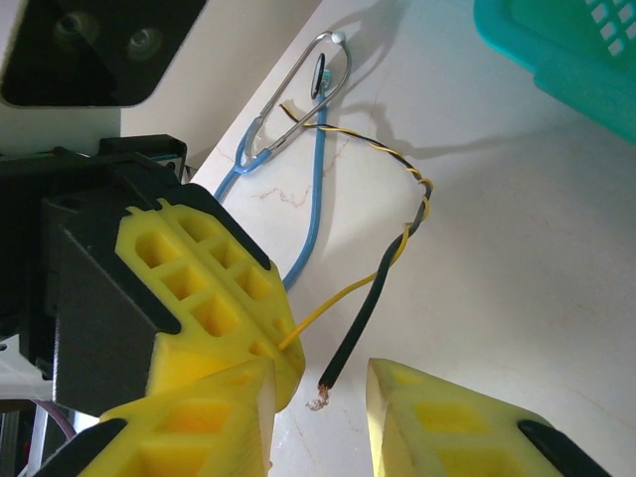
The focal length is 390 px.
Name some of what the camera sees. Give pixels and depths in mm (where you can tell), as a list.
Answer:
- counter [517,299]: 237 mm
- twist [426,194]: 295 mm
- stethoscope [316,169]: 383 mm
- black cable [363,316]

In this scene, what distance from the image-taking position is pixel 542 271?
23.1 centimetres

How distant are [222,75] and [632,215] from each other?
0.493 metres

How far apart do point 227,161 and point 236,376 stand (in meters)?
0.460

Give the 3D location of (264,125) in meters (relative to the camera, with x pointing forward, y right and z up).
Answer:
(0.471, -0.062, 0.136)

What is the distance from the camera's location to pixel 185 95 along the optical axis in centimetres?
53.7

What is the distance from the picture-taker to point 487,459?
59 mm

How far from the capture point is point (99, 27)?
3.26 inches

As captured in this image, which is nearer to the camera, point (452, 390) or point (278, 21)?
point (452, 390)

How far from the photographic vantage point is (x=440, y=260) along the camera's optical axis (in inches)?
10.89

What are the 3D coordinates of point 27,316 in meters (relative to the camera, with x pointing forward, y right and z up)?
(0.111, -0.083, -0.023)

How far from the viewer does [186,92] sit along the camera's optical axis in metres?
0.535

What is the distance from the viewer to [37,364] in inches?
4.64

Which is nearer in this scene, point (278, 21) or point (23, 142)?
point (23, 142)

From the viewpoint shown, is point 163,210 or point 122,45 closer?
point 122,45

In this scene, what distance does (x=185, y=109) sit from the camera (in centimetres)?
55.2

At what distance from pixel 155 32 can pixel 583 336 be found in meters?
0.241

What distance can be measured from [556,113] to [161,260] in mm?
256
